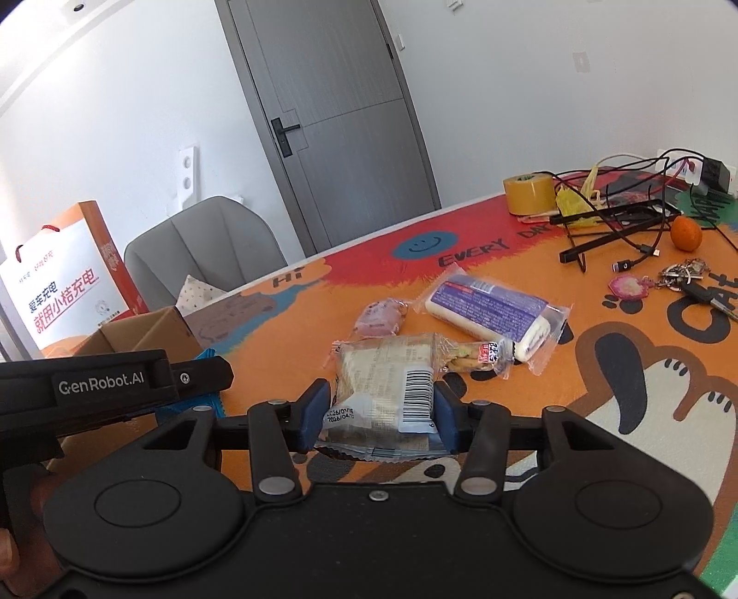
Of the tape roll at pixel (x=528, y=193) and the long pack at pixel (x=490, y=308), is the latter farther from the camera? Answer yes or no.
No

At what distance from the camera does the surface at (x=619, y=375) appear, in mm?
Around 194 millimetres

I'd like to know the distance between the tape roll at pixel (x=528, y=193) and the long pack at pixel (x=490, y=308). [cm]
Around 28.6 centimetres

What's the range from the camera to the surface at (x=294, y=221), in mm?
Around 1921 millimetres

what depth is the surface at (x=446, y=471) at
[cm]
Around 18.5 centimetres

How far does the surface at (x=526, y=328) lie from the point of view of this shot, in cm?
Around 23.7 centimetres

